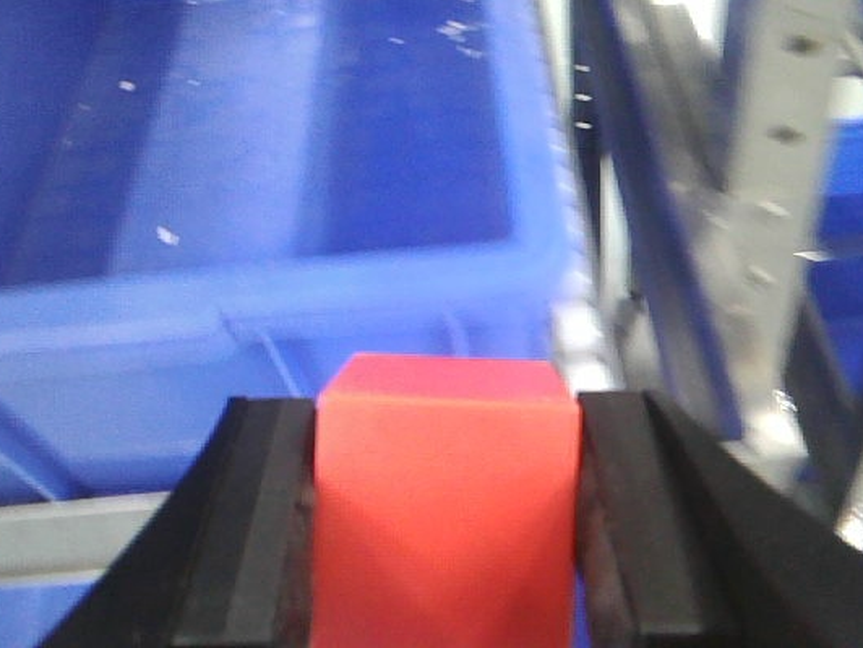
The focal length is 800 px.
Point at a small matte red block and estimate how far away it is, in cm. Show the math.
Location: (448, 457)
Endpoints: (317, 501), (574, 505)
Span in pixels = √((574 − 317)² + (505 − 501)²) = 257 px
Real span ≈ 3.2 cm
Depth = focal length × real span / span in pixels = 800 × 3.2 / 257 = 10.0 cm
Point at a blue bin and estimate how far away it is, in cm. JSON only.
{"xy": [242, 140], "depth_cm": 55.3}
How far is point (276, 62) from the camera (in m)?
0.605
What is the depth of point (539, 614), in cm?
10.4
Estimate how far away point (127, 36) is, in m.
0.646
